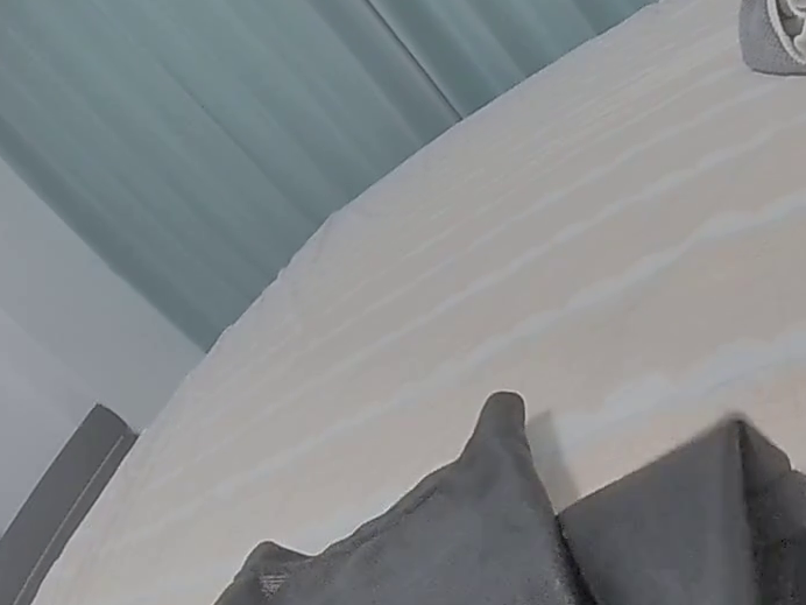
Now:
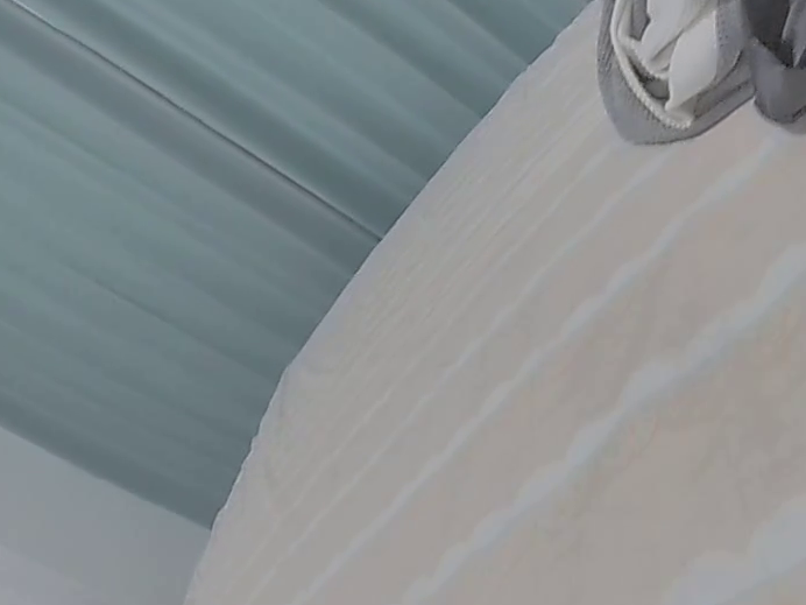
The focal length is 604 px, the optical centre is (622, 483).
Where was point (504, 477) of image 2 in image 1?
[560, 288]
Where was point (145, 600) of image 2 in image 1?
[121, 402]
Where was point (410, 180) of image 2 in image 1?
[512, 73]
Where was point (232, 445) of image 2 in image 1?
[256, 278]
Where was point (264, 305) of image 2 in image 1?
[332, 151]
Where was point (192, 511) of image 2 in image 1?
[195, 331]
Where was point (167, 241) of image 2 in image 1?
[259, 61]
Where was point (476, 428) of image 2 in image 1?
[540, 255]
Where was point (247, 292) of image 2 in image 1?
[320, 133]
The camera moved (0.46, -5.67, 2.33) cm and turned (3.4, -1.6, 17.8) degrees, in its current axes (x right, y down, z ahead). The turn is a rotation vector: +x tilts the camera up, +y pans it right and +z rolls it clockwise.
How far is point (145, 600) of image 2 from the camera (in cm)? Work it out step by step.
In image 1: (121, 402)
Lens distortion: too large to triangulate
Depth ≈ 193.1 cm
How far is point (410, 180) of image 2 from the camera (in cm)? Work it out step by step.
In image 1: (512, 73)
Lens distortion: too large to triangulate
Depth ≈ 135.5 cm
